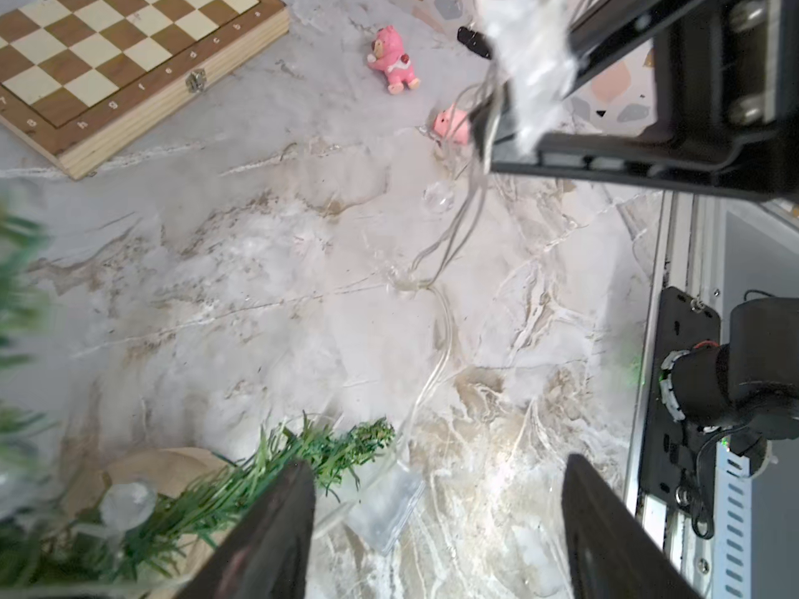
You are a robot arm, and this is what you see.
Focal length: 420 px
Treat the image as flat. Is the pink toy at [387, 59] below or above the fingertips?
above

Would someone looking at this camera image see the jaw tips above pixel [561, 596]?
yes

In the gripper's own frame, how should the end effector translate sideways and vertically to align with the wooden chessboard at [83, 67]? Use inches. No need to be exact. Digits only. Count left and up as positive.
(11, 2)

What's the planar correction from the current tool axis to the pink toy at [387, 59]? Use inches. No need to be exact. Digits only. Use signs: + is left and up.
(2, 2)

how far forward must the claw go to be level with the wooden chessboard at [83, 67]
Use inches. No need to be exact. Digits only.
11

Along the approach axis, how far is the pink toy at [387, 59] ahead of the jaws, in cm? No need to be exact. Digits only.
41

